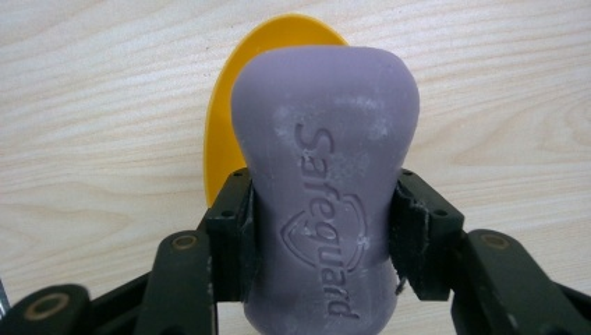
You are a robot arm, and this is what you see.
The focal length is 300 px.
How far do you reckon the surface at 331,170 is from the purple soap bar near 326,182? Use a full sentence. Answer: The Euclidean distance from the surface at 331,170 to the purple soap bar near 326,182 measures 0.3 cm.
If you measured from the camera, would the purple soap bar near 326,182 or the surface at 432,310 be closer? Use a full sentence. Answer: Between the purple soap bar near 326,182 and the surface at 432,310, the lens is nearest to the purple soap bar near 326,182.
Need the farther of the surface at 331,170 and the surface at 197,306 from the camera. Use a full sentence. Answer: Of the surface at 331,170 and the surface at 197,306, the one sitting further away is the surface at 331,170.
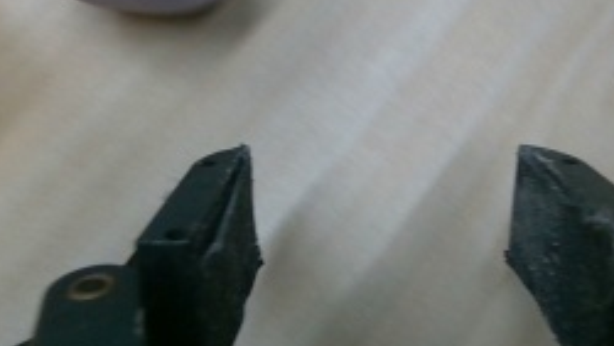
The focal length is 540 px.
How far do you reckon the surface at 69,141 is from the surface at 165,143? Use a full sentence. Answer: The Euclidean distance from the surface at 69,141 to the surface at 165,143 measures 2.4 cm.
